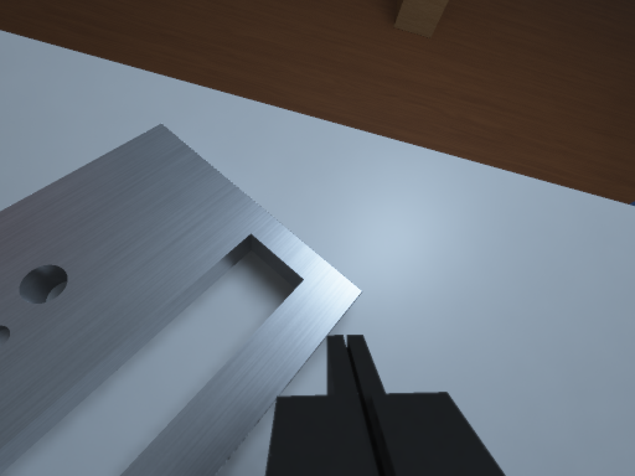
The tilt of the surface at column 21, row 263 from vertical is 90°.
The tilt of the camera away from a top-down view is 30°.
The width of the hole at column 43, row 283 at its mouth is 1.5 cm.
